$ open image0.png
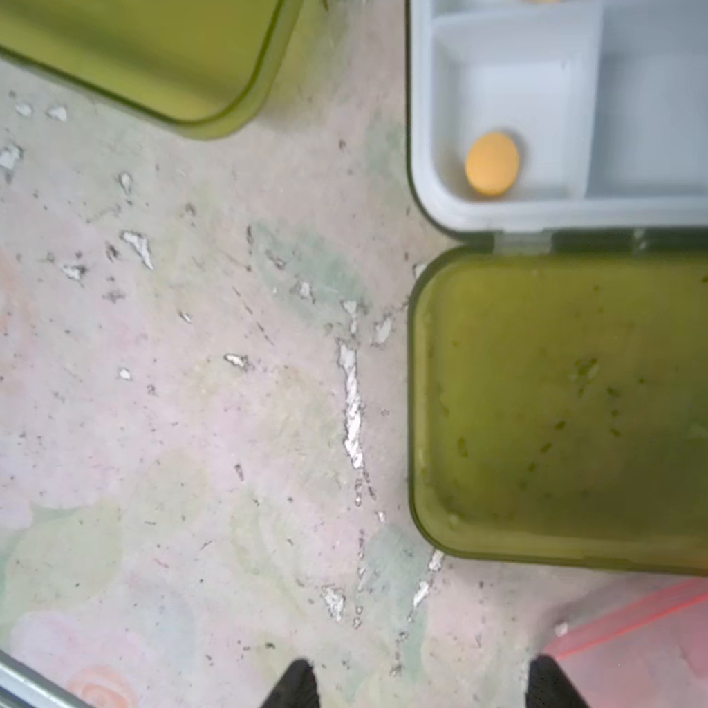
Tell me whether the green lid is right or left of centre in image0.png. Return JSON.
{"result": "right"}
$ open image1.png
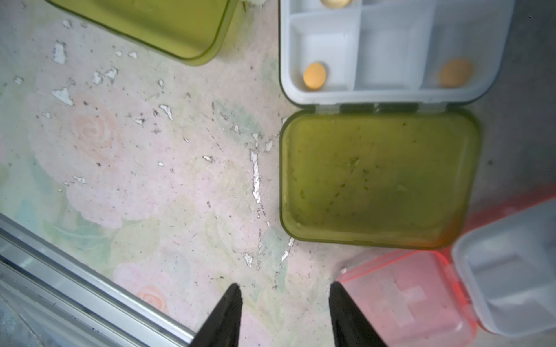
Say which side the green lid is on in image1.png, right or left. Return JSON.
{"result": "right"}
